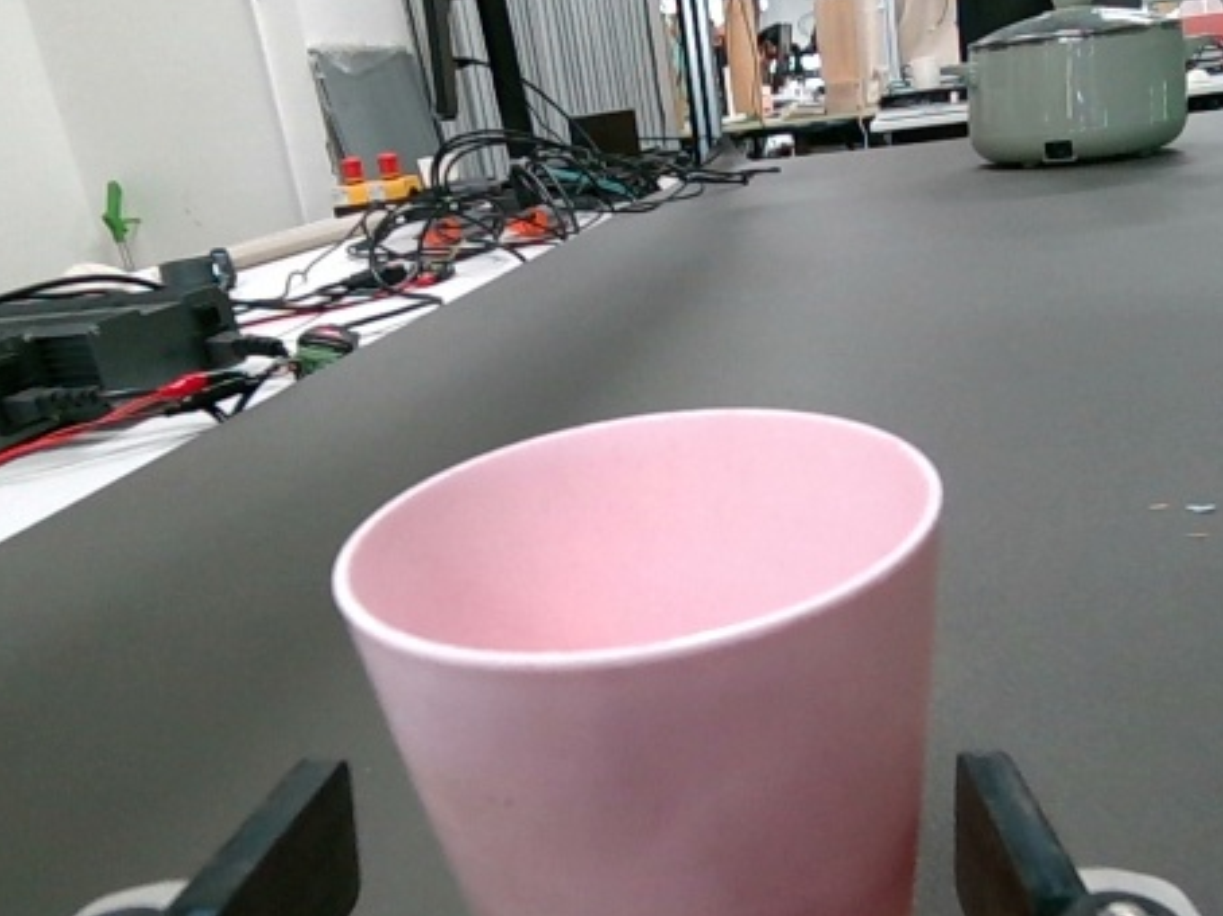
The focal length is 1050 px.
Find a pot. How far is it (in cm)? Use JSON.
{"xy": [1076, 84], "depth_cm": 112.2}
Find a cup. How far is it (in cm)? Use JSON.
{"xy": [602, 680], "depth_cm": 9.9}
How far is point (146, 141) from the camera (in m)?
2.66
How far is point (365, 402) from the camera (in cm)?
55.0
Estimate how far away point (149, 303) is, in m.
0.65
